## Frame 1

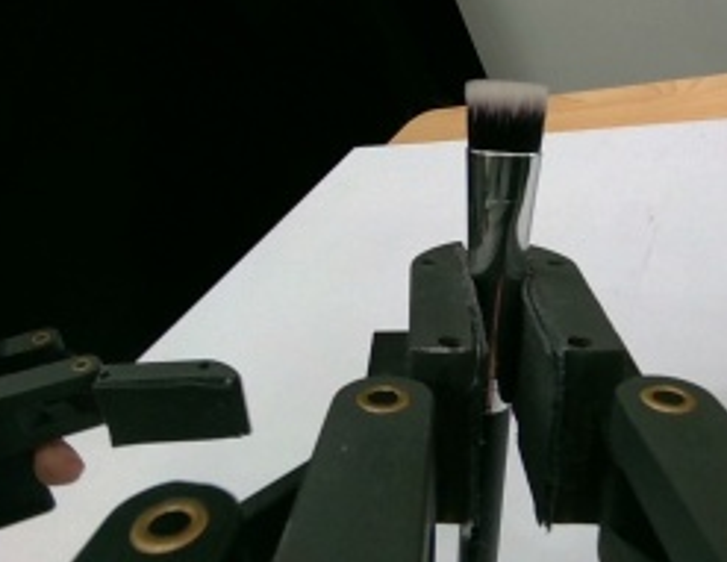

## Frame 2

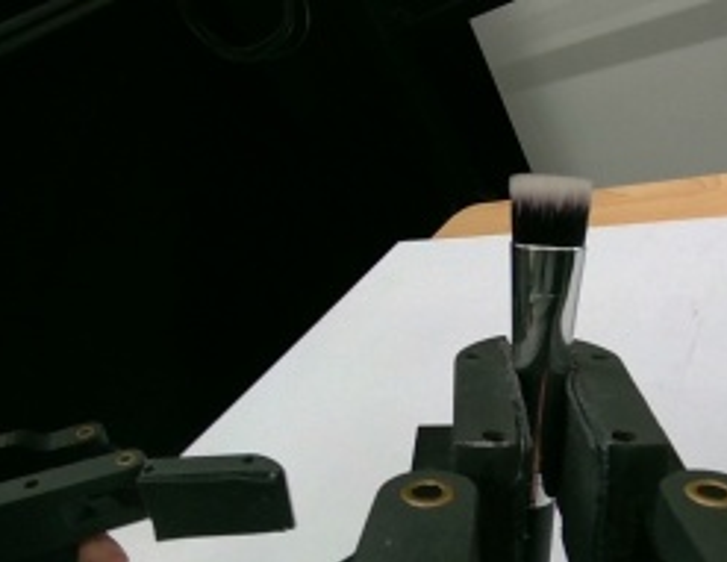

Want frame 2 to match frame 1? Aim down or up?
Down
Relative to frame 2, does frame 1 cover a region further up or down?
Down
